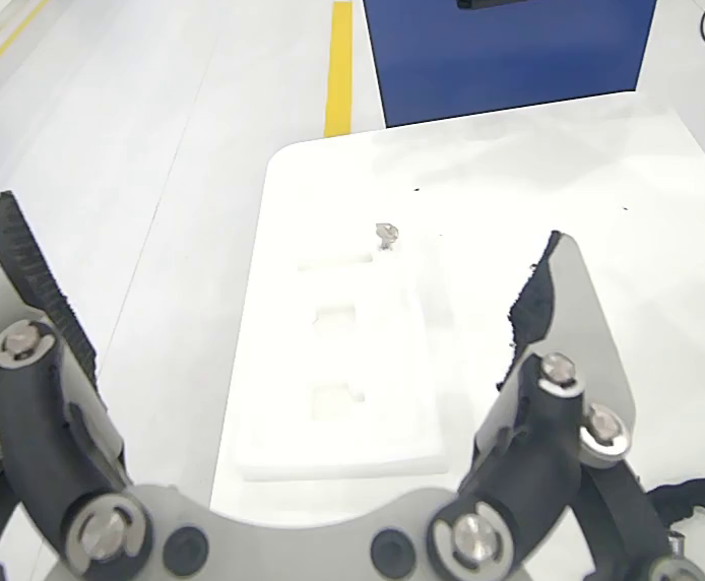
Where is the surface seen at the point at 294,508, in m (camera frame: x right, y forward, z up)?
(-0.057, 0.497, -0.207)

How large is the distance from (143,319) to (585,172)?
124.2 centimetres

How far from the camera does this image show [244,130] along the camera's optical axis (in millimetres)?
1847

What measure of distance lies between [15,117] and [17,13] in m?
1.75

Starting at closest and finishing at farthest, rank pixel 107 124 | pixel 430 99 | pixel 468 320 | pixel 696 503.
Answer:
1. pixel 696 503
2. pixel 468 320
3. pixel 430 99
4. pixel 107 124

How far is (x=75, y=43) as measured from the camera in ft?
8.54

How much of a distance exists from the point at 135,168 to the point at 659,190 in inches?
69.96

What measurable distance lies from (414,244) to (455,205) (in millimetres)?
82

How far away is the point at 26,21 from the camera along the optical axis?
9.856 ft

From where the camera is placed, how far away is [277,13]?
7.565ft

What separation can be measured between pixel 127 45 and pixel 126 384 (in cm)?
209.0

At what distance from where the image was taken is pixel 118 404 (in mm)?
1300

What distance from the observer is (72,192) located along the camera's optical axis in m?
1.81

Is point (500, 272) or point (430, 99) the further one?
point (430, 99)

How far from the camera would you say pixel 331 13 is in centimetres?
220.8

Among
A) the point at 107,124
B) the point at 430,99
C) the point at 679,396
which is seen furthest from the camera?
the point at 107,124

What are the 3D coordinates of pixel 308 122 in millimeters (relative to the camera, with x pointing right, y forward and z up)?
(-166, 1809, 645)

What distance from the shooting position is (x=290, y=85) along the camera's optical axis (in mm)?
1960

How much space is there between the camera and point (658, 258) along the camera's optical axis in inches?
22.41

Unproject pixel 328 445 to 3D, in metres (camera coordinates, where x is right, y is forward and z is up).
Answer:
(-0.023, 0.484, -0.144)

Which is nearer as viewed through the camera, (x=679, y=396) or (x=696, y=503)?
(x=696, y=503)

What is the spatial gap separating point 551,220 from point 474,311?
0.16 metres
